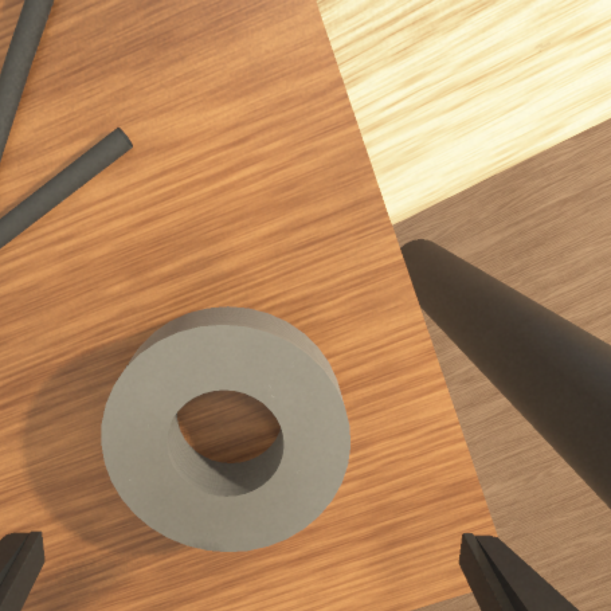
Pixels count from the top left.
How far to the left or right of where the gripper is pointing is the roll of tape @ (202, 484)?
left 1.4 centimeters

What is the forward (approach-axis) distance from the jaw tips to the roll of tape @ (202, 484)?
roughly 4.5 centimeters

